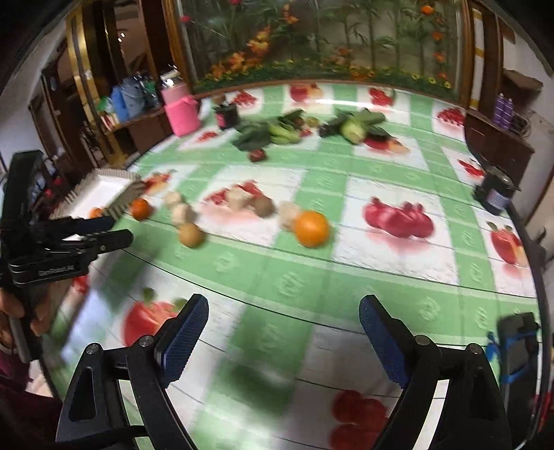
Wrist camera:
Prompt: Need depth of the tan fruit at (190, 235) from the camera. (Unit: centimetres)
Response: The camera is 20.5 centimetres from the tan fruit at (190, 235).

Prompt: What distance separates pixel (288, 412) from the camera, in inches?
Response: Pixel (288, 412) sits about 4.4 inches away.

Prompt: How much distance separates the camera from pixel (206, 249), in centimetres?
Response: Close to 21.5 centimetres.

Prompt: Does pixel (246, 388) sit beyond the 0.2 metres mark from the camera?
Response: No.

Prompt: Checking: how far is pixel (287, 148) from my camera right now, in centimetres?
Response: About 34.1 centimetres.

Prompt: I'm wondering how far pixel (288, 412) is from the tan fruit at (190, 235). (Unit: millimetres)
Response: Looks like 183 millimetres.

